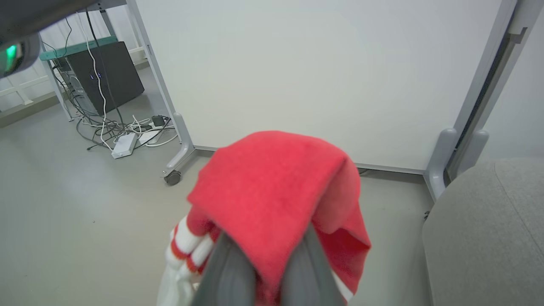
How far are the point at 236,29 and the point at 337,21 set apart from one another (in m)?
0.28

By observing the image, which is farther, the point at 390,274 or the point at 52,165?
the point at 52,165

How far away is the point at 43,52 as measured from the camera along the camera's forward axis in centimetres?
118.7

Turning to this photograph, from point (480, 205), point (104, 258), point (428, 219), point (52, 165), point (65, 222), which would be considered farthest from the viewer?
point (52, 165)

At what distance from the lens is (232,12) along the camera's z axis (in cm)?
57.4

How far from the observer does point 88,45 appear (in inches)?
52.43

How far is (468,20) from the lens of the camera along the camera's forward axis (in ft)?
1.41

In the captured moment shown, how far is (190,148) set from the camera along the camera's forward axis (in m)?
0.95

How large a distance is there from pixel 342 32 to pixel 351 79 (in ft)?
0.41

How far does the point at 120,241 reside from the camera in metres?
0.67

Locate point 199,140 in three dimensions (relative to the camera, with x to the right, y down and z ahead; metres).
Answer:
(-0.316, -0.050, 0.926)

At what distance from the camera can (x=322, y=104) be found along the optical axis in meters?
0.65

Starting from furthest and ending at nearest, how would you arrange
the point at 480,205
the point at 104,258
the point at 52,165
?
the point at 52,165 > the point at 104,258 > the point at 480,205

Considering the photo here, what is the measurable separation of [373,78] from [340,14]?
0.19 meters

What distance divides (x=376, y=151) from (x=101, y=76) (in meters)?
1.91

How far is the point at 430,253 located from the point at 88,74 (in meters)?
2.05

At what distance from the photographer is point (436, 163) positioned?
64.5cm

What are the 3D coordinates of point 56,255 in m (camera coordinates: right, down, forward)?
(-0.712, 0.347, 0.648)

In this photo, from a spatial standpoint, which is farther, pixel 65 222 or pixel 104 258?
pixel 65 222

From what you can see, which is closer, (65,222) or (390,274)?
(390,274)

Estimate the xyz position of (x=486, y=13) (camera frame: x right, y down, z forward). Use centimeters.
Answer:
(46.9, -29.8, 41.1)

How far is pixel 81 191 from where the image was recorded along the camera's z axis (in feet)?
2.93

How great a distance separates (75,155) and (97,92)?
0.60m
